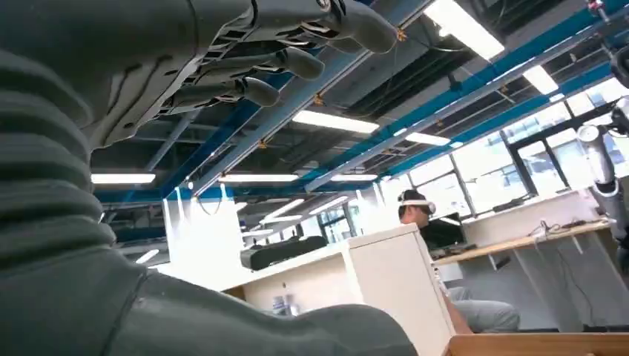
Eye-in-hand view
Prompt: Please compute the straight-line distance between the point at (337, 288) and the point at (345, 290).
(A) 10.1 cm
(B) 4.6 cm
(C) 2.1 cm
Response: C

Prompt: What's the depth to the point at (393, 292)?
(A) 51.2 cm
(B) 81.5 cm
(C) 206.7 cm
(D) 129.8 cm
Response: A

Prompt: Does the point at (345, 290) appear closer to the camera than the point at (422, 306) in this picture?
(A) Yes
(B) No
Response: B

Prompt: does the point at (337, 288) exceed 140 cm in distance from the camera
(A) No
(B) Yes
Response: A

Prompt: distance camera the point at (437, 334)
(A) 337.1 cm
(B) 183.7 cm
(C) 54.6 cm
(D) 100.1 cm
Response: C

